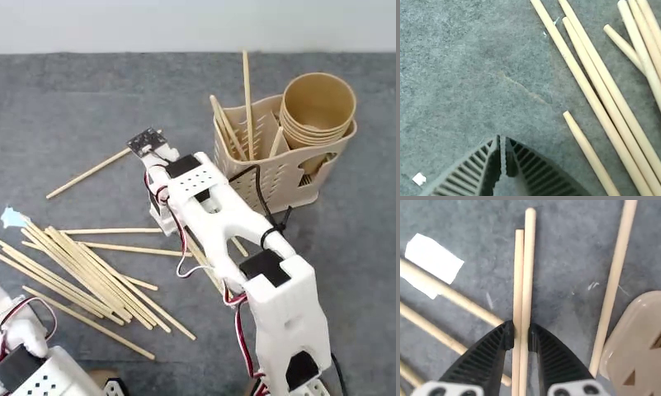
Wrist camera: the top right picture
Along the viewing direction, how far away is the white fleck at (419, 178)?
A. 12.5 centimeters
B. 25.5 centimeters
A
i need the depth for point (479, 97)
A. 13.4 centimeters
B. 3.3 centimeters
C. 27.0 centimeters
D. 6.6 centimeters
A
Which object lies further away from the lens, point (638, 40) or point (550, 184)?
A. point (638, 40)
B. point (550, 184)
A
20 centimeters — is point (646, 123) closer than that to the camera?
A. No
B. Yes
B
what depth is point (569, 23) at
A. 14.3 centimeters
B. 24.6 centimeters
A
